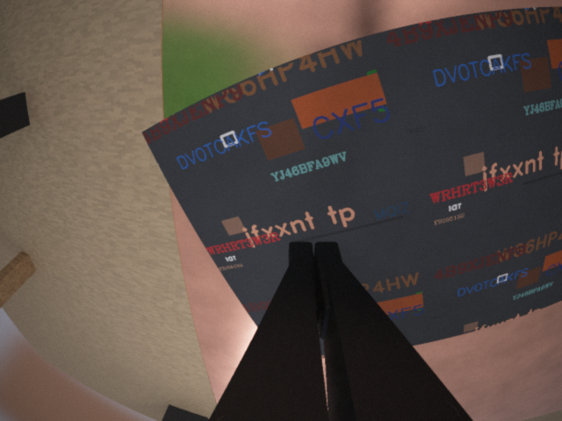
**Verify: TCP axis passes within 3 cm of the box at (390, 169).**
No.

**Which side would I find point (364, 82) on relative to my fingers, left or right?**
Right.

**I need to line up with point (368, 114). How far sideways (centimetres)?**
Right: 1.8 cm.

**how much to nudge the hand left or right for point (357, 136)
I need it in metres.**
Right: 0.015 m.

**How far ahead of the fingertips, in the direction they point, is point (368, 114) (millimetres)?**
7 mm.

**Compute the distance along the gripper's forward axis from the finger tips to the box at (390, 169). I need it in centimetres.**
0.7 cm.

